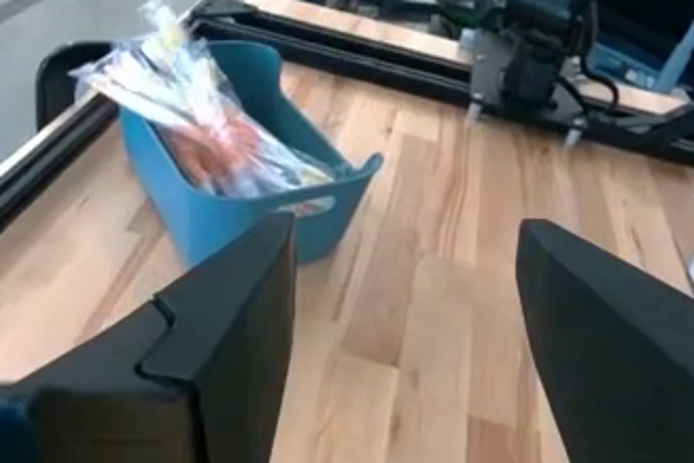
(1) How far do the arm's fingertips sit from the teal bin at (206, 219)? No need to be exact.
Solution: Approximately 330 mm.
